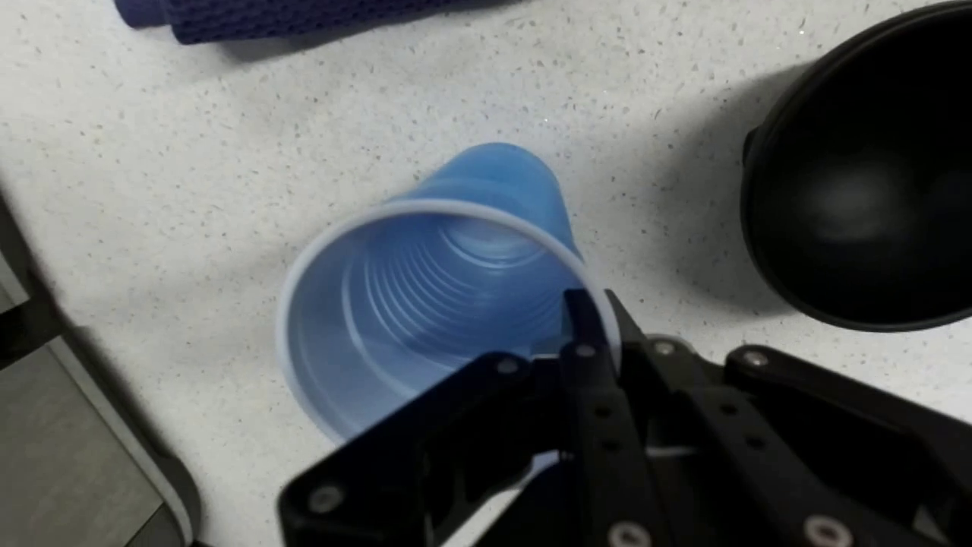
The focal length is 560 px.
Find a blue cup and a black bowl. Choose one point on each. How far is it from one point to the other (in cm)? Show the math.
Blue cup: pixel (380, 312), depth ≈ 19.2 cm
Black bowl: pixel (859, 149), depth ≈ 22.6 cm
Difference in the image plane ≈ 19.9 cm
Depth difference = 22.6 - 19.2 = 3.4 cm
Straight-line distance = √(difference in the image plane² + depth difference²) = √(19.9² + 3.4²) = 20.2 cm
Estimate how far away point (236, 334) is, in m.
0.348
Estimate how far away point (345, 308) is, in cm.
17.7
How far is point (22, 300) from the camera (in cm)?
30.6
